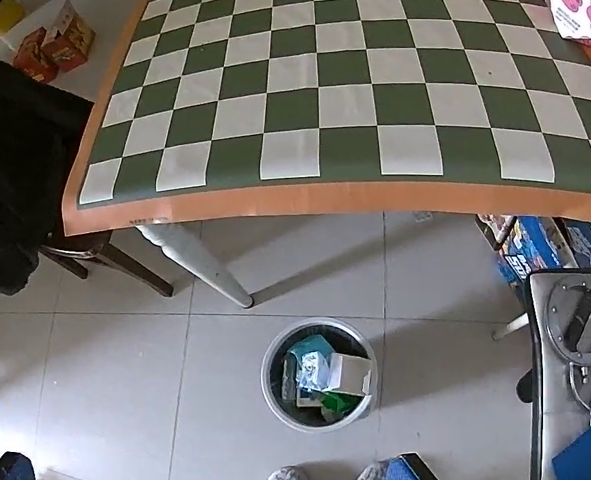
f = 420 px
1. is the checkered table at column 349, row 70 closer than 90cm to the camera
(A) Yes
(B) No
A
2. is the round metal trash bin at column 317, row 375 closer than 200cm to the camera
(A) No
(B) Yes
B
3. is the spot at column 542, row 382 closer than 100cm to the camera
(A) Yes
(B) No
A
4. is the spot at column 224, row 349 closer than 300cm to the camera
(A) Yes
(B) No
A
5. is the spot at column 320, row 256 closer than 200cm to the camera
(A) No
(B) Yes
B
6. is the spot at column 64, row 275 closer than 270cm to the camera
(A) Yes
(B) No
A
